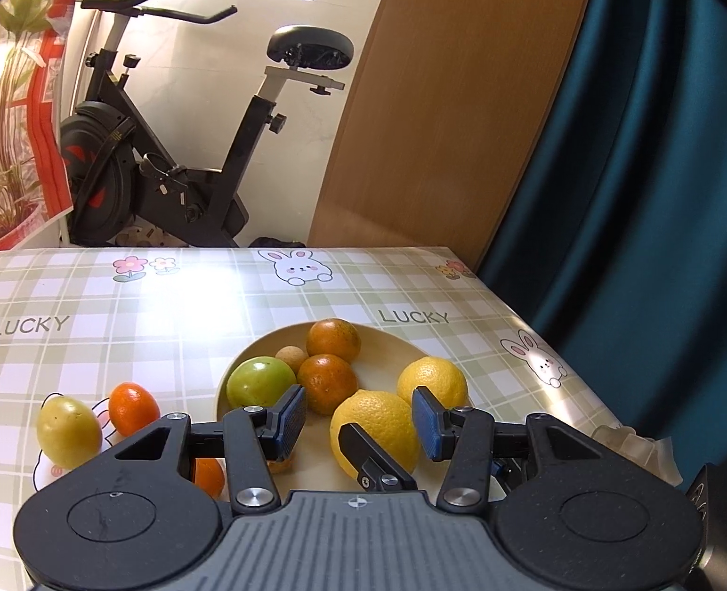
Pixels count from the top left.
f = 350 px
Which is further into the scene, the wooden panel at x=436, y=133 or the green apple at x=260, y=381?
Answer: wooden panel
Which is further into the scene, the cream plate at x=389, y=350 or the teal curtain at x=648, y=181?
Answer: teal curtain
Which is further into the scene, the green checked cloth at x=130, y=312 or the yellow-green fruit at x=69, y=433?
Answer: green checked cloth
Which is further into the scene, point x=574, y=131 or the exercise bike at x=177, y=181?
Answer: exercise bike at x=177, y=181
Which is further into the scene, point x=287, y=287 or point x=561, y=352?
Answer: point x=561, y=352
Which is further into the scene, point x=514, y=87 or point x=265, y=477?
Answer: point x=514, y=87
